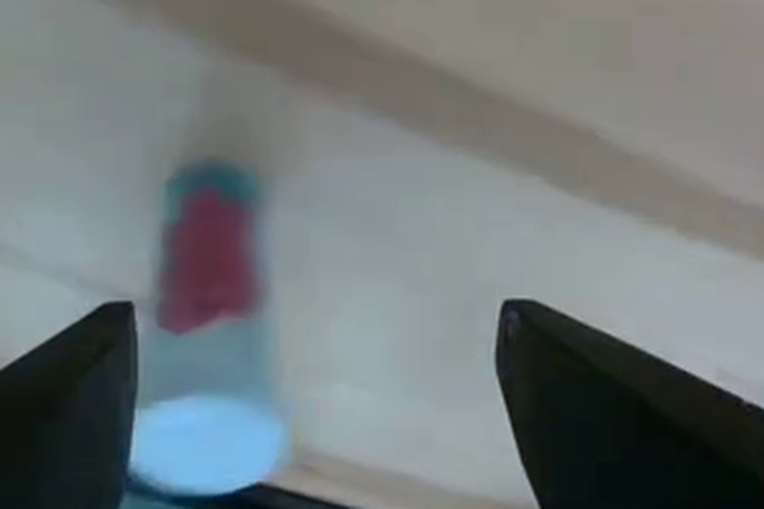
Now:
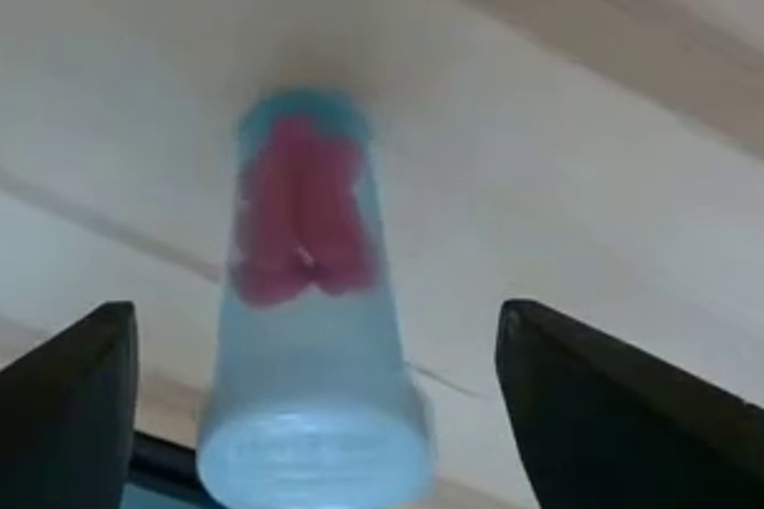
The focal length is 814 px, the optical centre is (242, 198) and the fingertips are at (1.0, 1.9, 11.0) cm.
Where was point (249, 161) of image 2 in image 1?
[167, 223]
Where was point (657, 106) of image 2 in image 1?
[487, 163]
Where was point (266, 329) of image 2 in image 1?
[182, 349]
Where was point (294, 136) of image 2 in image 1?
[199, 205]
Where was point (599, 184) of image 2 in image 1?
[453, 223]
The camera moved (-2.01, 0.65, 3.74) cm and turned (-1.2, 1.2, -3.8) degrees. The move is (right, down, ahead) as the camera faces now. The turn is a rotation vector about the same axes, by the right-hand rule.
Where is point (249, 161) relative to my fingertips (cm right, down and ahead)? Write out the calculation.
Match in image 1: (167, 223)
Lens distortion: small
Corrected for the turn = (167, 223) rotated by (1.2, -1.2, 3.8) degrees = (149, 200)
Shift in x = 149 - 249 = -100 px
Pixels from centre = 149 - 242 = -93 px
Depth = (focal length × move right - pixels from centre × move ahead) / shift = (814 × (-2.01) - (-93) × 3.74) / (-100) = (-1636.14 - (-347.82)) / (-100) = -1288.32 / (-100) = 12.9 cm
Right of the camera = (x - centre x) × depth / focal length = (249 - 242) × 12.9 / 814 = 0.1 cm
Down from the camera = (y - centre y) × depth / focal length = (161 - 198) × 12.9 / 814 = -0.6 cm
Offset = (right, down, depth) - fingertips = (0.1, -0.6, 12.9) - (1.0, 1.9, 11.0) = (-0.9, -2.5, 1.9) cm
Is that point where the fingertips would close? no
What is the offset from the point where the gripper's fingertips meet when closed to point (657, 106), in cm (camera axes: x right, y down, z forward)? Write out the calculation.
Match in image 1: (487, 163)
Lens distortion: small
Corrected for the turn = (487, 163) rotated by (1.2, -1.2, 3.8) degrees = (471, 162)
Shift in x = 471 - 657 = -186 px
Pixels from centre = 471 - 242 = 229 px
Depth = (focal length × move right - pixels from centre × move ahead) / shift = (814 × (-2.01) - 229 × 3.74) / (-186) = (-1636.14 - 856.46) / (-186) = -2492.6 / (-186) = 13.4 cm
Right of the camera = (x - centre x) × depth / focal length = (657 - 242) × 13.4 / 814 = 6.8 cm
Down from the camera = (y - centre y) × depth / focal length = (106 - 198) × 13.4 / 814 = -1.5 cm
Offset = (right, down, depth) - fingertips = (6.8, -1.5, 13.4) - (1.0, 1.9, 11.0) = (5.8, -3.4, 2.4) cm
Is that point where the fingertips would close? no
